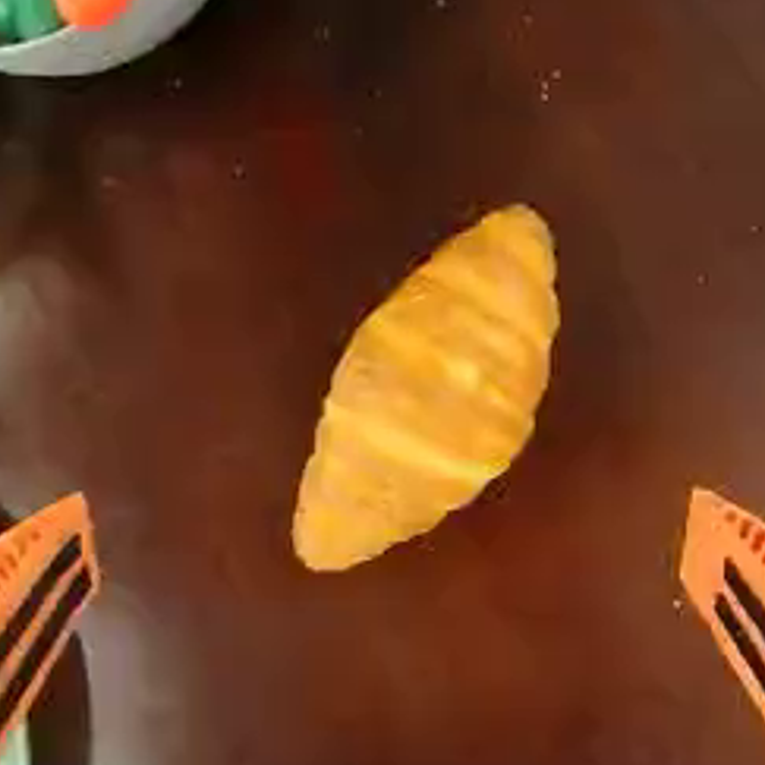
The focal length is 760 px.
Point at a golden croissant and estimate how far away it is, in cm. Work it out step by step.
Location: (439, 382)
Endpoints: (294, 534), (552, 276)
Size in the image = √((552 − 294)² + (534 − 276)²) = 365 px
Actual size ≈ 12.5 cm
Depth = focal length × actual size / size in the image = 760 × 12.5 / 365 = 26.0 cm
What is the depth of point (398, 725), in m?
0.282
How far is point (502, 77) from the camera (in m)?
0.288
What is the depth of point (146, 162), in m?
0.323
